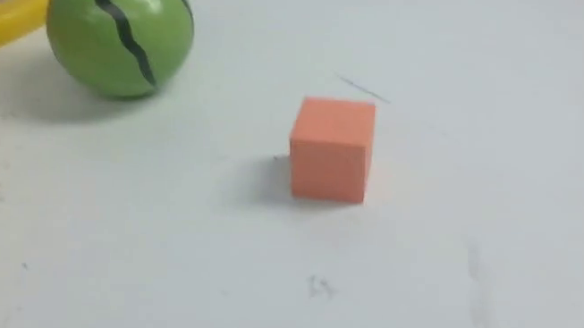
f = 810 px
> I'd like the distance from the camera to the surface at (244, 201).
Approximately 37.3 cm.
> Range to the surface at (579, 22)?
It's roughly 47.8 cm from the lens.
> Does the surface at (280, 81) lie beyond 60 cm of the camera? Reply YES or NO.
NO.
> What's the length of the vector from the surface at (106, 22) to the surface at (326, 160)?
Roughly 13.0 cm.
